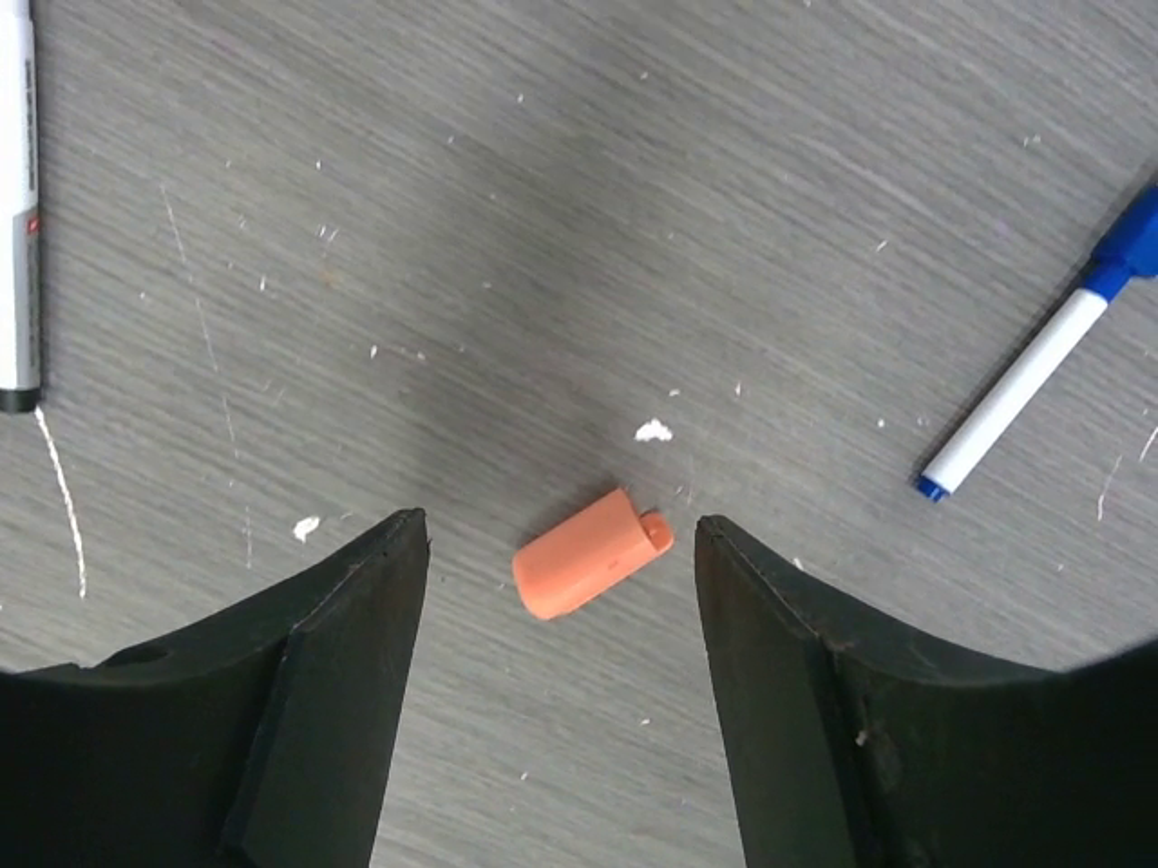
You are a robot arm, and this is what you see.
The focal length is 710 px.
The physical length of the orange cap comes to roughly two inches.
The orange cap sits eight inches from the camera.
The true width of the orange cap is one inch.
